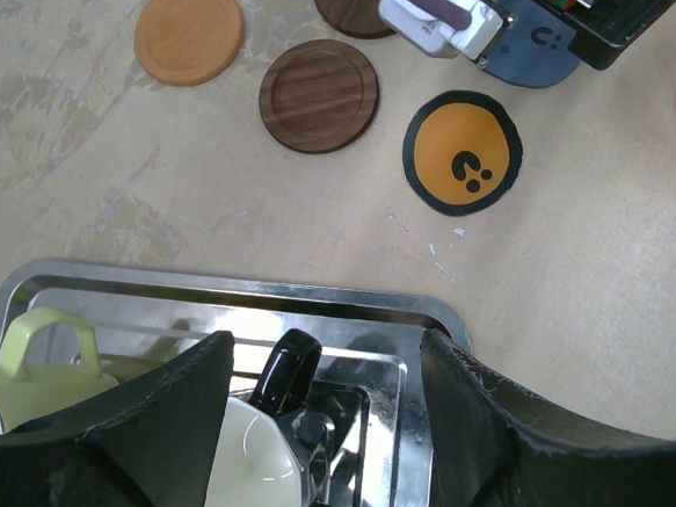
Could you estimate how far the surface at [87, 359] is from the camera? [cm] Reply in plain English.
Roughly 28.3 cm.
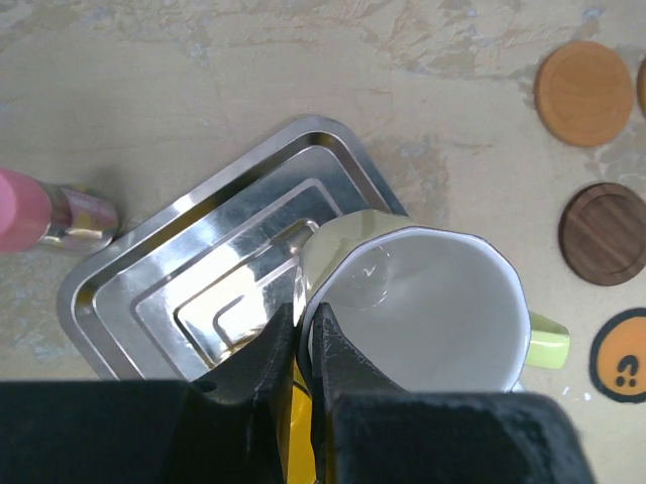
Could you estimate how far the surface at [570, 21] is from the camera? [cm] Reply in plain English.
Roughly 33.9 cm.
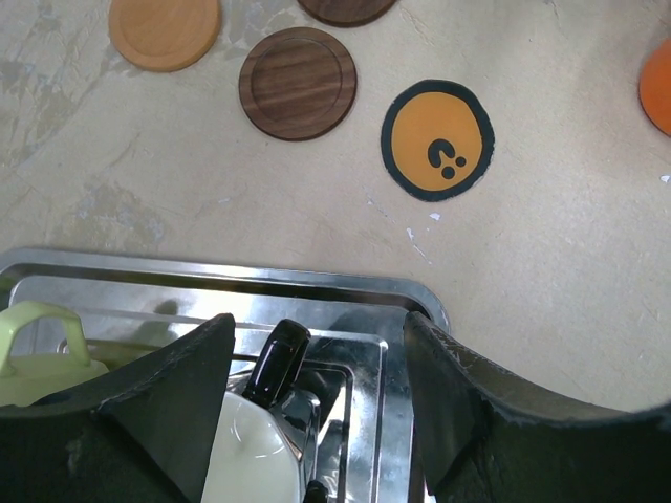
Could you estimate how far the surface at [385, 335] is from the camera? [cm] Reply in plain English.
Roughly 28.8 cm.
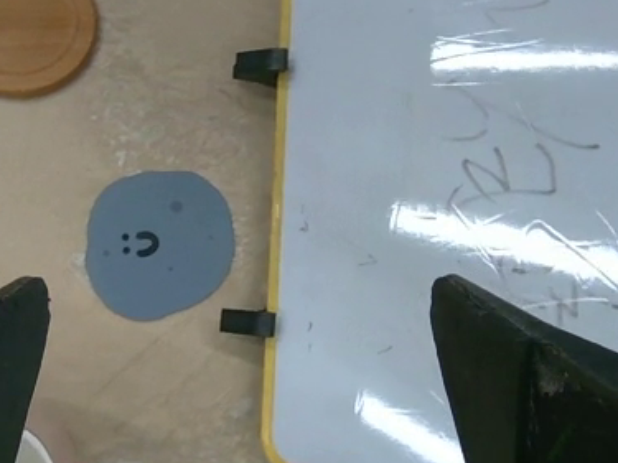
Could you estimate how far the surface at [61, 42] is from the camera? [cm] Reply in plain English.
Roughly 36.0 cm.
